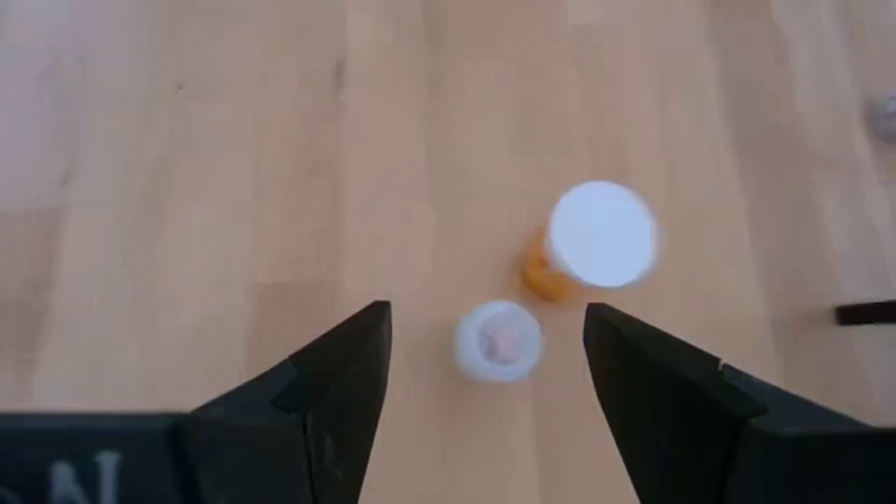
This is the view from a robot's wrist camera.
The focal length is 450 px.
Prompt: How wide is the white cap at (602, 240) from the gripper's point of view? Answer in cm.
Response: About 4.6 cm

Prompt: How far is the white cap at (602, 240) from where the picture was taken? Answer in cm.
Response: About 18.5 cm

